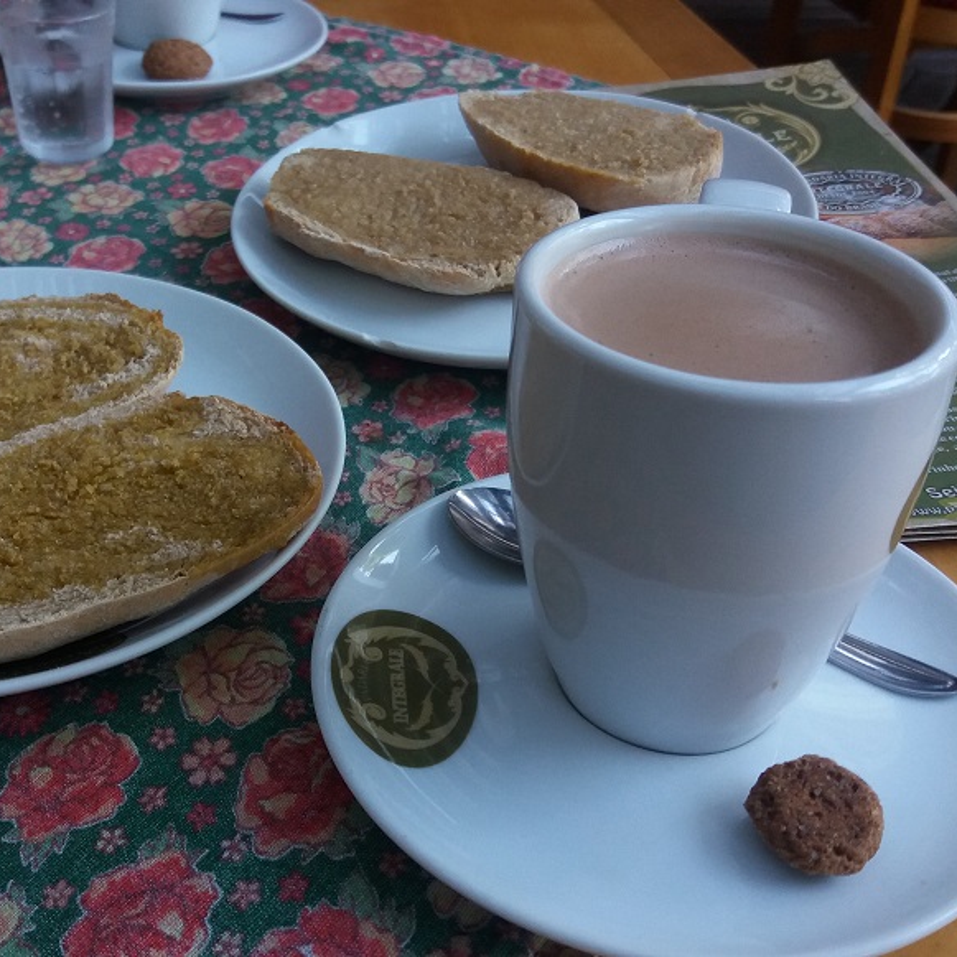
Between the small round cookie seen at (816, 814) and the sliced bread half seen at (66, 532), the one that lies farther from the camera is the sliced bread half.
The direct distance between the sliced bread half seen at (66, 532) and the metal spoon seen at (850, 653) works out to 17cm.
The distance from the camera to the metal spoon seen at (850, 653) comes out to 27cm.
